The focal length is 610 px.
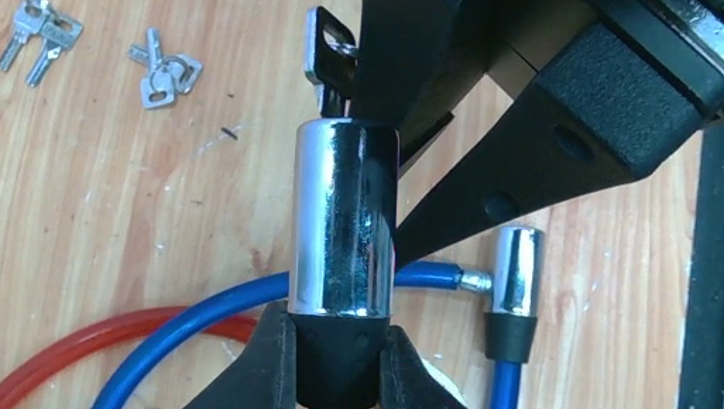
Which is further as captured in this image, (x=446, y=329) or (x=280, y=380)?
(x=446, y=329)

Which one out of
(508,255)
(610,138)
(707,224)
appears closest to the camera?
(610,138)

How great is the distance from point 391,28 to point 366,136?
0.078 ft

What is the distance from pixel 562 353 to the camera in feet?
0.93

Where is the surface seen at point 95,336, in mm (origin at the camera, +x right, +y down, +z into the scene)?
(-125, 62, 278)

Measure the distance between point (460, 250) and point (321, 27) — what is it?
179 mm

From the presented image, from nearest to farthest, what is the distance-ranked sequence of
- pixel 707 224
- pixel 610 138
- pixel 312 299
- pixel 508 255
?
1. pixel 610 138
2. pixel 312 299
3. pixel 508 255
4. pixel 707 224

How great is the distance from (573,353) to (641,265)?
0.05 meters

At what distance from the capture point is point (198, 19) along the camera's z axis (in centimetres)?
32.2

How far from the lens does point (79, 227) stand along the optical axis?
301mm

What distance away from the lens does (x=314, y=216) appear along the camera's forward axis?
12.4 cm

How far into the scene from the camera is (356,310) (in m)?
0.12

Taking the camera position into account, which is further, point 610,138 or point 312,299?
point 312,299

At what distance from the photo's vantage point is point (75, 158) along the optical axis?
30.8 cm

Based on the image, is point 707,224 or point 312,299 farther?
point 707,224

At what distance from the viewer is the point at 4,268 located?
0.30 meters

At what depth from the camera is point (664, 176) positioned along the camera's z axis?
0.30 meters

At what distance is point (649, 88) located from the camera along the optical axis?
85mm

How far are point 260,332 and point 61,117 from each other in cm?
24.7

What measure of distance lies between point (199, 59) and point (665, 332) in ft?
0.87

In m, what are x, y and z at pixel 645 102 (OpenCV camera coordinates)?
(0.039, -0.014, 0.085)

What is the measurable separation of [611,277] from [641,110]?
224 mm

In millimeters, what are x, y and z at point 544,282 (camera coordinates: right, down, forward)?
(86, 38, 289)
